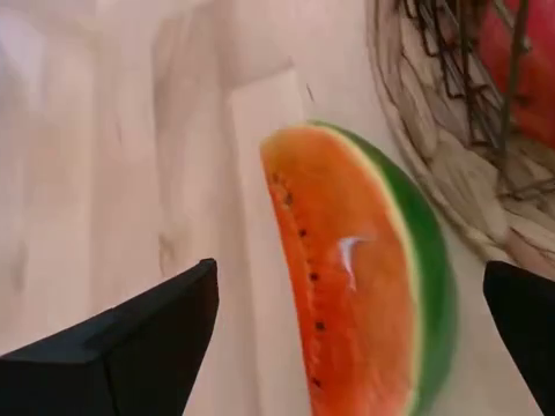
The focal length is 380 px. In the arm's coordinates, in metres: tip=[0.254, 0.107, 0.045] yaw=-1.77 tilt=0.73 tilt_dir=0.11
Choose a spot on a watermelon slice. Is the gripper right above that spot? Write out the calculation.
Watermelon slice: at (364, 246)
Going straight down, the gripper lands at: (369, 284)
Offset right in the picture ≈ -0.002 m
Offset up in the picture ≈ 0.013 m
Picture right, in the arm's axes = (cos(yaw), sin(yaw)) = (cos(-1.77), sin(-1.77)) = (-0.198, -0.980)
Picture up, in the arm's axes = (-sin(yaw), cos(yaw)) = (0.980, -0.198)
Move = offset right · picture right + offset up · picture up = -0.002 · (-0.198, -0.980) + 0.013 · (0.980, -0.198) = (0.013, -0.001) m
New position = tip + move = (0.254, 0.107) + (0.013, -0.001) = (0.267, 0.106) m
Distance to move = √(0.013² + (-0.001)²) = 0.013 m
Lined up (within 0.02 m)? 0.013 < 0.02, so yes
